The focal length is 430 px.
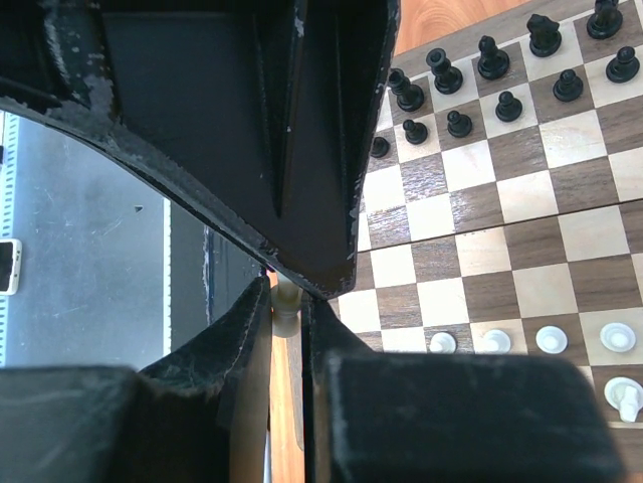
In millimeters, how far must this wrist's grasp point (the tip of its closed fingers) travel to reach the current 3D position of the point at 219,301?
287

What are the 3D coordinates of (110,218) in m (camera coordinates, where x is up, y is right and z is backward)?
(0.028, -0.258, -0.515)

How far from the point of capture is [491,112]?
290 mm

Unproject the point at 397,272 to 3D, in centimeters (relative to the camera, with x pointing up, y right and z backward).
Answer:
(-2.2, 5.3, -30.9)

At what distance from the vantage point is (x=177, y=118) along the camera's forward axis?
0.077 m

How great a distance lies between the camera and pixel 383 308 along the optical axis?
312 millimetres

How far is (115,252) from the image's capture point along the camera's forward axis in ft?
1.651

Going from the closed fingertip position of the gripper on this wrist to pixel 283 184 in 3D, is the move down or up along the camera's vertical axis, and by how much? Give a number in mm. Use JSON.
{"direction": "up", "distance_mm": 30}

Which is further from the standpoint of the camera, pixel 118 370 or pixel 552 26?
pixel 552 26

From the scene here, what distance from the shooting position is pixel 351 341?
0.093 metres

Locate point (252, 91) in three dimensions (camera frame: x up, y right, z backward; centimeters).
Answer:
(3.1, -1.4, -8.9)

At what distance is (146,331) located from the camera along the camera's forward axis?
0.462m

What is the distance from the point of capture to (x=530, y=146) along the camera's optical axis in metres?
0.276

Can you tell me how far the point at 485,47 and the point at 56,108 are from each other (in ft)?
0.879

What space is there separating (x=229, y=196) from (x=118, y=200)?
1.574ft

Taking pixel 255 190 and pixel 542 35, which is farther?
pixel 542 35

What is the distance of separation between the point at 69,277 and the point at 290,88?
56.2cm

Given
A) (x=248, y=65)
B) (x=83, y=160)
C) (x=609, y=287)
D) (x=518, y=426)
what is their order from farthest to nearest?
(x=83, y=160) → (x=609, y=287) → (x=248, y=65) → (x=518, y=426)

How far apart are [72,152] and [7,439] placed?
0.641 m

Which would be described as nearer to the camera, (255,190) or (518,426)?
(518,426)

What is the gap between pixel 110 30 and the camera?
2.53 inches

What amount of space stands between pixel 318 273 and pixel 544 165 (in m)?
0.215

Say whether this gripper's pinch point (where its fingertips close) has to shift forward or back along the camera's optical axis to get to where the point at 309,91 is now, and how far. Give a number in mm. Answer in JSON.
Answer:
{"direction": "back", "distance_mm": 51}

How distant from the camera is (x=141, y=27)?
6.8 cm

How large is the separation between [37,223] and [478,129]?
594 millimetres

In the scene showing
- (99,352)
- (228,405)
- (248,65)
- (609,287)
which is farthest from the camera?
(99,352)

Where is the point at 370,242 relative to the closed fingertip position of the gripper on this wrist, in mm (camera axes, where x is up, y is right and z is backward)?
(17, 47, -173)
